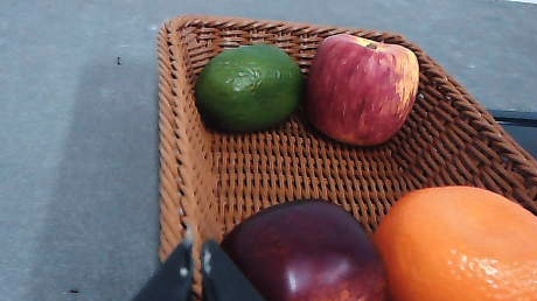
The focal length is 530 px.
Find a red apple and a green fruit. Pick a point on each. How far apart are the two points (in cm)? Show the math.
Red apple: at (362, 88), depth ≈ 33.0 cm
Green fruit: at (249, 88), depth ≈ 33.4 cm
Offset in the image plane ≈ 7.0 cm
Depth offset = 33.4 − 33.0 = 0.4 cm
Total distance = √(offset in the image plane² + depth offset²) = √(7.0² + 0.4²) = 7.0 cm
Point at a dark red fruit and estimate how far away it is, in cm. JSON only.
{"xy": [315, 270], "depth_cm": 19.2}
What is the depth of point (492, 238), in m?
0.213
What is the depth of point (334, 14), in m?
0.636
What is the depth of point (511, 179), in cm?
28.0
